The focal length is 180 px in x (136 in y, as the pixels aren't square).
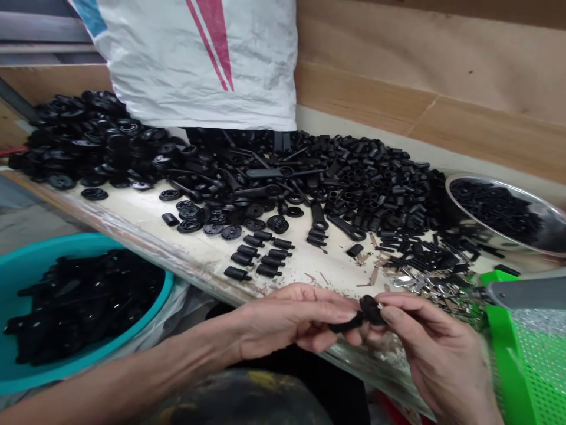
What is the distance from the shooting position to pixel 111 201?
1.192ft

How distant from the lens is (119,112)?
0.385 m

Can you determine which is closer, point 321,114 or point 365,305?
point 365,305

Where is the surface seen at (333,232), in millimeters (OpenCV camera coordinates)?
(102, 51, 357)

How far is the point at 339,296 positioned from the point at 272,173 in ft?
0.968

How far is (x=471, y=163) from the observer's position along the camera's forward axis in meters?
0.435

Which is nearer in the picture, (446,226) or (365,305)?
(365,305)

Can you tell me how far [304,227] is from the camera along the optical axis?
14.15 inches

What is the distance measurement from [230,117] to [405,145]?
449mm

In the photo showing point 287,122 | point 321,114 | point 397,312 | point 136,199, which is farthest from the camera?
point 321,114

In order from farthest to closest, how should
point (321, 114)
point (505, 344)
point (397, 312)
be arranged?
point (321, 114) → point (505, 344) → point (397, 312)

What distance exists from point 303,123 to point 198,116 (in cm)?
34.1

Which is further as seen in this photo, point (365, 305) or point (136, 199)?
point (136, 199)

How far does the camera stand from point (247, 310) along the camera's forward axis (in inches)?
6.84

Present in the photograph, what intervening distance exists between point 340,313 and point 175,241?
0.911 ft

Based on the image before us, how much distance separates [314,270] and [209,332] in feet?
0.572

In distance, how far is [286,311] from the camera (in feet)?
0.542

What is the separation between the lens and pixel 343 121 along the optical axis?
0.514m

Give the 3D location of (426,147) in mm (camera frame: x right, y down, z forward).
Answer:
(383, -226, 458)

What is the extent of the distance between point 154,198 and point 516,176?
0.821 meters

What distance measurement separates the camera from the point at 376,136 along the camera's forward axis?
0.495 meters

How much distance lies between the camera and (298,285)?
20.8 centimetres

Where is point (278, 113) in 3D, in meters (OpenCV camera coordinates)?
(-0.008, -0.295, 0.415)
